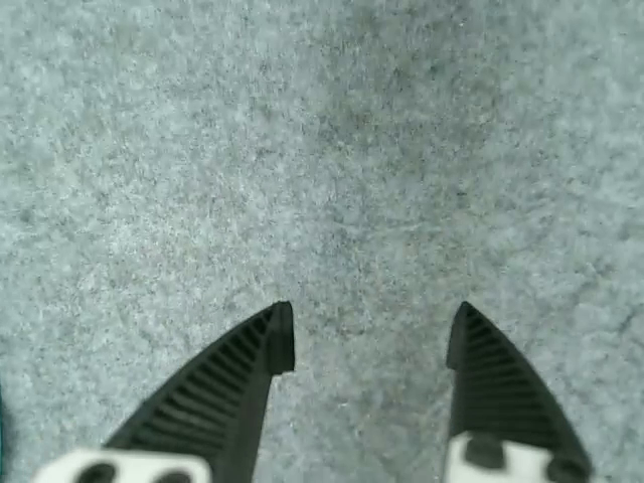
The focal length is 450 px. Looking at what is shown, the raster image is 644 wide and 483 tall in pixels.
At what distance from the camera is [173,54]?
184 mm

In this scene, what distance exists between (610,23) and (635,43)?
0.046 ft

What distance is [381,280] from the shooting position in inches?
8.17

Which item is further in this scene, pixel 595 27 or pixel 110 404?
pixel 110 404

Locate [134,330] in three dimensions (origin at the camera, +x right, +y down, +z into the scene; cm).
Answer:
(-8.6, 4.1, 21.0)

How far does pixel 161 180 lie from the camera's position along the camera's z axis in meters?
0.195

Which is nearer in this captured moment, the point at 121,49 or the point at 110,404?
the point at 121,49

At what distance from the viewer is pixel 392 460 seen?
9.04 inches

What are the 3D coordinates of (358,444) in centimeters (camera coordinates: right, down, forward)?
(1.9, 10.0, 22.7)

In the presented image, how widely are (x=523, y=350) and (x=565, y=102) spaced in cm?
11.4

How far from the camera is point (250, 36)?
18.3 centimetres

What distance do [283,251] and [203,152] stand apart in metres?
0.054

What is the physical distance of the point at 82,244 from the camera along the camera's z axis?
200 mm

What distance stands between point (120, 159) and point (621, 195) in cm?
21.8

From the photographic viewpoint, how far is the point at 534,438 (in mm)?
79

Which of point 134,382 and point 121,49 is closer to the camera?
point 121,49

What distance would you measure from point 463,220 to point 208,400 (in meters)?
0.145

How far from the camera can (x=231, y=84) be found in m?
0.187

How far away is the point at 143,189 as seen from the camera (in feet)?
0.642

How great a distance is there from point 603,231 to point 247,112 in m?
0.166

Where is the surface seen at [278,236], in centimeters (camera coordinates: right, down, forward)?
(-1.9, -0.2, 20.2)
